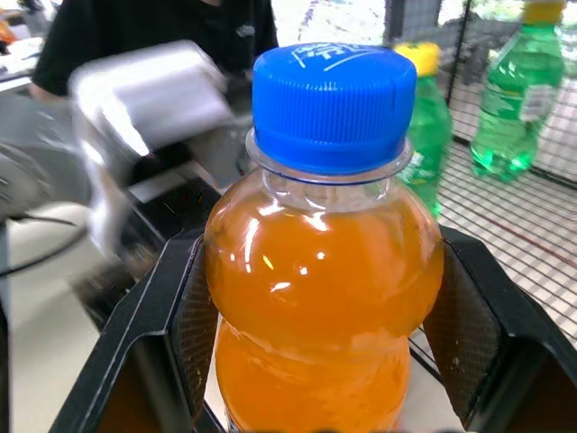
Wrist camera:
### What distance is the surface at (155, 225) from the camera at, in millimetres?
The depth is 131 millimeters.

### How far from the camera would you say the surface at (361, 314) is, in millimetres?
I'd estimate 67 millimeters.

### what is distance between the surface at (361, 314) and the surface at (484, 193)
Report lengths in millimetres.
Approximately 363 millimeters.

